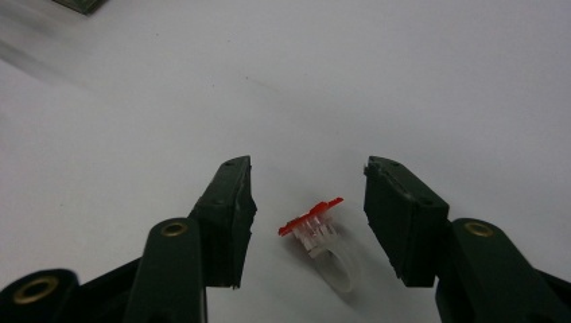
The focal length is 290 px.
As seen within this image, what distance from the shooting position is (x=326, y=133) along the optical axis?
0.467ft

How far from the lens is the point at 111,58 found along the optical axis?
174 millimetres

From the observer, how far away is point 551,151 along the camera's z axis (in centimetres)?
13.0

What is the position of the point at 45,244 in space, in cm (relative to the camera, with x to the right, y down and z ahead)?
(-10.9, 3.8, 13.2)

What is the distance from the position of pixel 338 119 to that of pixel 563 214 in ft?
0.331

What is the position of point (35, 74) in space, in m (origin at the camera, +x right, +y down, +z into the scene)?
(-0.149, -0.052, 0.174)

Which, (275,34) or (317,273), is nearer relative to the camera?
(317,273)

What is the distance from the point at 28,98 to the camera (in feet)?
0.548

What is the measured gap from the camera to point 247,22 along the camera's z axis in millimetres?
176

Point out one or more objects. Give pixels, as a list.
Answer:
- small red-topped clear plastic ring (317, 233)

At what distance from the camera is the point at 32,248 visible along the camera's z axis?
5.20 inches

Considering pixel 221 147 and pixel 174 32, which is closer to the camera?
pixel 221 147

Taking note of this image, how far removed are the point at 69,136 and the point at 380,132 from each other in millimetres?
161

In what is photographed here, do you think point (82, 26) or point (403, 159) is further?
point (82, 26)

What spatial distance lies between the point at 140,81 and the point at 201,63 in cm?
3.6

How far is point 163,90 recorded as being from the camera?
16.1 centimetres

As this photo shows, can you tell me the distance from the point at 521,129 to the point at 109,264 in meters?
0.196

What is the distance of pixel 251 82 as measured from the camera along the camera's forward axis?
158 millimetres
